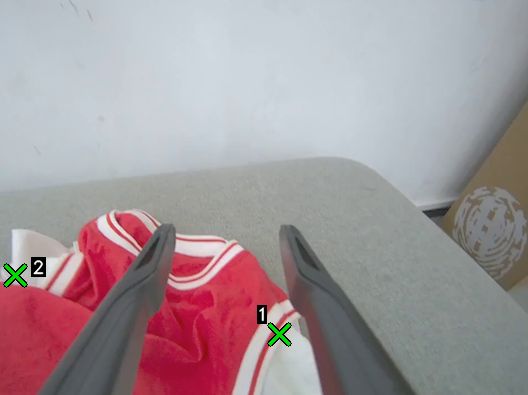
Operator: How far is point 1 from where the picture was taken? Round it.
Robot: 18 centimeters.
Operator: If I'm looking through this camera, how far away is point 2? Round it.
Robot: 19 centimeters.
